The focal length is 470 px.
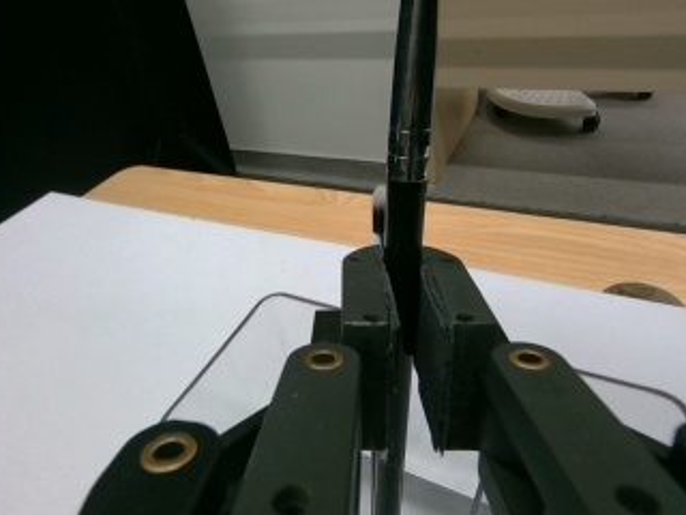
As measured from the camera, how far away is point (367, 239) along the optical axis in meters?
0.374

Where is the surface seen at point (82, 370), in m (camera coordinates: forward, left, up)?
(0.295, 0.163, -0.070)

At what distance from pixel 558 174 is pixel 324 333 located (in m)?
1.529

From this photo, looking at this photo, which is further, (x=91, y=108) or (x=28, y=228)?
(x=91, y=108)

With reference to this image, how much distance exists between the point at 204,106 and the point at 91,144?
34.1cm

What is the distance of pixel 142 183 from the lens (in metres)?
0.527

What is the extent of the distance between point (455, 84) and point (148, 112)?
0.927m

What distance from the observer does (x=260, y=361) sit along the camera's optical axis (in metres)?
0.162

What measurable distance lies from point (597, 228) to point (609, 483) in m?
0.340

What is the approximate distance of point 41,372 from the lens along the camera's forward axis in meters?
0.299

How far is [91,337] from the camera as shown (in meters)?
0.317

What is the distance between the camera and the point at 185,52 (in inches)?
52.88

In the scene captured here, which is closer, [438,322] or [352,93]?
[438,322]

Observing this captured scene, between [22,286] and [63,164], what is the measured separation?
108.2cm

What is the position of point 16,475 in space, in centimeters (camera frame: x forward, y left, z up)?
(24.5, 16.9, -11.3)

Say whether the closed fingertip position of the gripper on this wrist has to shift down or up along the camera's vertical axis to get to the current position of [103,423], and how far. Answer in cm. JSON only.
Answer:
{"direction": "down", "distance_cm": 8.6}

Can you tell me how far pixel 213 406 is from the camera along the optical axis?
14.6 centimetres

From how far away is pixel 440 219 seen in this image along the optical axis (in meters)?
0.380

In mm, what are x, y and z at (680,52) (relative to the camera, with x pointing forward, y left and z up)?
(1037, -776, 470)

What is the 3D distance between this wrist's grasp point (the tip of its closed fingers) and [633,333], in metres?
0.197

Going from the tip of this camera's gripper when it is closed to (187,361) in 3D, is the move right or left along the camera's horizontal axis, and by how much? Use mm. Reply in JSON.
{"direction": "left", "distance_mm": 106}

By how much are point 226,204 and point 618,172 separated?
52.90 inches

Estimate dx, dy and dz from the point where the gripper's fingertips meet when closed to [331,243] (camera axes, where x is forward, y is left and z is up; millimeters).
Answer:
(240, 21, 17)

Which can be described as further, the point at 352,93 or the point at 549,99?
the point at 549,99

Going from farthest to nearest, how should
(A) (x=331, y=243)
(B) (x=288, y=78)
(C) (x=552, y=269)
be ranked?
(B) (x=288, y=78) → (A) (x=331, y=243) → (C) (x=552, y=269)

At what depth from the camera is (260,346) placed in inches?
6.36

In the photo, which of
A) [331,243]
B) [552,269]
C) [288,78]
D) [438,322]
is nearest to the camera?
[438,322]
